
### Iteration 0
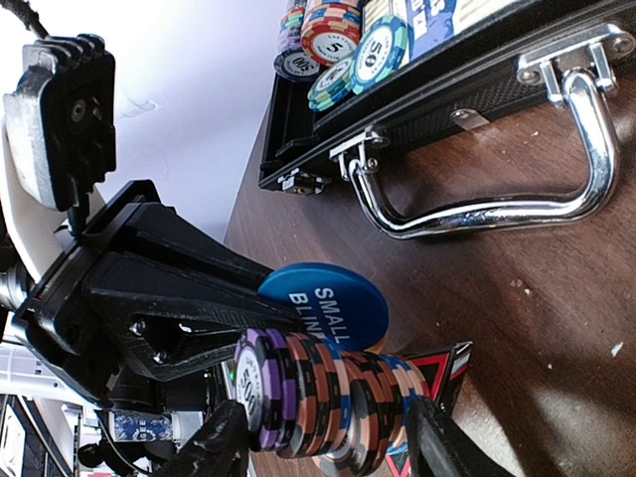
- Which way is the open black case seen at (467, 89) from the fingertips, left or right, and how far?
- For the open black case seen at (467, 89): 4.3 cm to the right.

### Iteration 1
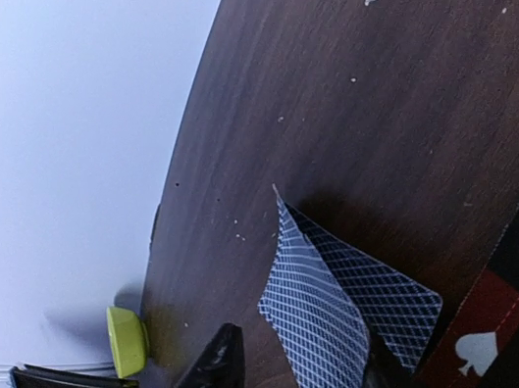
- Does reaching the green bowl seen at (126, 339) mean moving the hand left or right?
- That's left.
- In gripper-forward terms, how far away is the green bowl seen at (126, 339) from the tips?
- Estimated 17.7 cm.

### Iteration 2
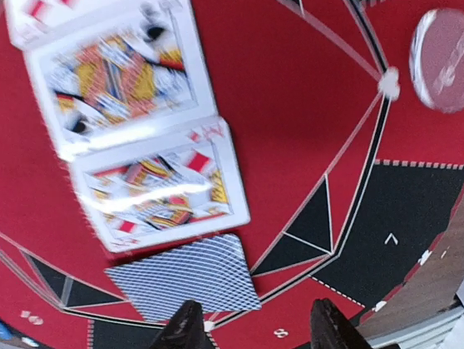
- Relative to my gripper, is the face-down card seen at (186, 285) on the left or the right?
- Left, no doubt.
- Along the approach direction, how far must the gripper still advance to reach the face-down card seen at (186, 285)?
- Close to 5.7 cm.
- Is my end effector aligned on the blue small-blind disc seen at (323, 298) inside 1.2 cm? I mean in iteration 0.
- no
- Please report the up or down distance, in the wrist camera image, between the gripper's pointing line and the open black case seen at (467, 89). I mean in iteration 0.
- 9.2 cm up.
